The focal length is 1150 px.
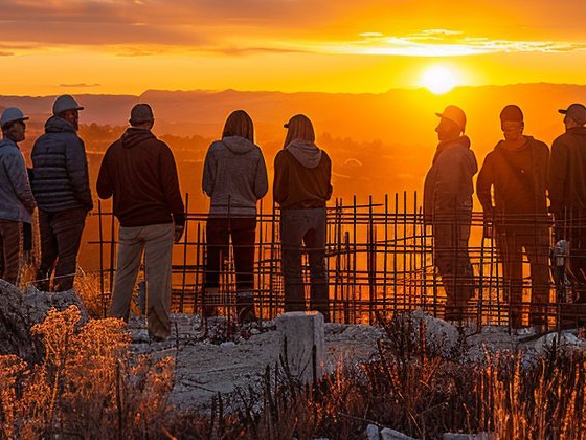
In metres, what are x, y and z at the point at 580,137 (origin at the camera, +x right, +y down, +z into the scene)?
(2.62, -0.76, 10.64)

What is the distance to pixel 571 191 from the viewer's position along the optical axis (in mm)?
10655

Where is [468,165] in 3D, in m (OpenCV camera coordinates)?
(1.65, -0.52, 10.93)

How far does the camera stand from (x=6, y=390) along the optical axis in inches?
196

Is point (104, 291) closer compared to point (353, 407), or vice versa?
point (353, 407)

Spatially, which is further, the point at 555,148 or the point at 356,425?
the point at 555,148

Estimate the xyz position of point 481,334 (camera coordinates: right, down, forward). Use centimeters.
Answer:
(165, 100, 1018)

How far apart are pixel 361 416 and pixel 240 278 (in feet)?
14.9

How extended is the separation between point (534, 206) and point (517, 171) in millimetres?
373

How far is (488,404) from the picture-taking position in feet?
19.7

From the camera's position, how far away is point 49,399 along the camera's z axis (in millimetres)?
5114

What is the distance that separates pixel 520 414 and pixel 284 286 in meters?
6.46

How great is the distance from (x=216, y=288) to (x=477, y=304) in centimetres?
249

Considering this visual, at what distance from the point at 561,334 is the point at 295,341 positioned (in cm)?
287

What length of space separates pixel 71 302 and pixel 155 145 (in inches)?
60.4

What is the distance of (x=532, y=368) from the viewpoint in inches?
286

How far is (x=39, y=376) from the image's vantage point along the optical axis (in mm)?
5256

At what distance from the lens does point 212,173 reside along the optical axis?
10.6 meters

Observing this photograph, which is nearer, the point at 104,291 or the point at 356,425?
the point at 356,425

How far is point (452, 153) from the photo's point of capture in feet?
35.8

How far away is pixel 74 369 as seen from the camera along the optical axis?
5.32 meters
